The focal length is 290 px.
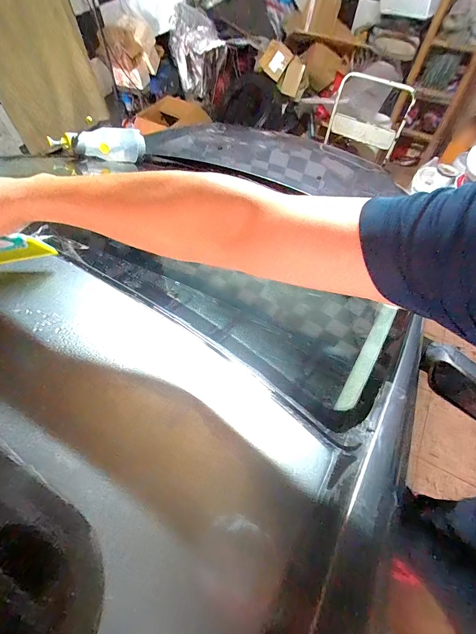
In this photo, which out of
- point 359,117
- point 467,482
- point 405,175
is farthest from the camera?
point 405,175

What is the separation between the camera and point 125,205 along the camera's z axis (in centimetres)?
28.4

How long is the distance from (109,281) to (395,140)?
233.9 centimetres

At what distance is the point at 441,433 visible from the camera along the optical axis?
5.462ft

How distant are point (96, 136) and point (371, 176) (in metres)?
1.618

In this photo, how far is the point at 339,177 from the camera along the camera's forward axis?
192.9 cm

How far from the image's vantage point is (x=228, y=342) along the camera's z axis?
1.408 feet

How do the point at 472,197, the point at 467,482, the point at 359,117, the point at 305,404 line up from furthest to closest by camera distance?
1. the point at 359,117
2. the point at 467,482
3. the point at 305,404
4. the point at 472,197

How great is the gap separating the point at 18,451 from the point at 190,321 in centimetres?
24.5

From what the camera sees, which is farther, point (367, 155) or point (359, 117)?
point (367, 155)

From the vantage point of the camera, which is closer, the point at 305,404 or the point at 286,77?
the point at 305,404

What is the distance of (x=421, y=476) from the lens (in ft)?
5.091

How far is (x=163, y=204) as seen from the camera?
0.273m

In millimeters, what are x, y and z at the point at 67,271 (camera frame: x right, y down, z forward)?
(-269, -73, 463)

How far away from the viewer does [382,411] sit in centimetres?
40.8

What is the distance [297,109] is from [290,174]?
2.454ft

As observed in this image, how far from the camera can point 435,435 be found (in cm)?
167.0

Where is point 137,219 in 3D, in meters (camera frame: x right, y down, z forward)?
(-0.099, -0.096, 0.288)

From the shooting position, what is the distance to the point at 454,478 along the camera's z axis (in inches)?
59.66

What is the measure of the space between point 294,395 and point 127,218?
29.4 cm

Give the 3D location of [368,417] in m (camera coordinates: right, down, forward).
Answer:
(0.176, 0.137, 0.396)

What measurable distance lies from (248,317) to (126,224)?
9.59 inches

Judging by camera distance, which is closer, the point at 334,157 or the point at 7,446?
the point at 7,446
